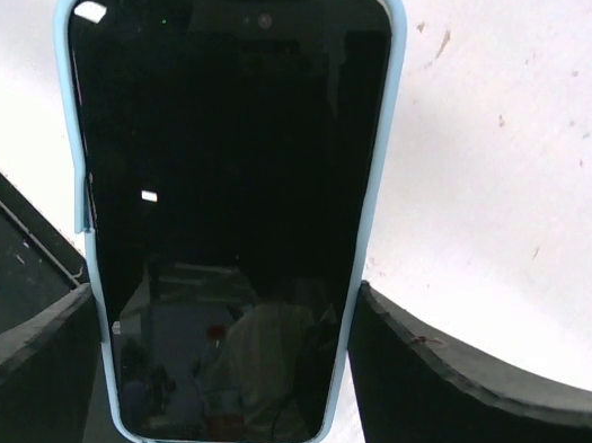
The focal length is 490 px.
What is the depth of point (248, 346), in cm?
14.0
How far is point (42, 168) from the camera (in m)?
0.30
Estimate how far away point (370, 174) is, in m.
0.12
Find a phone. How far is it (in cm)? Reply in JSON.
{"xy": [229, 62], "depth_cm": 10.5}
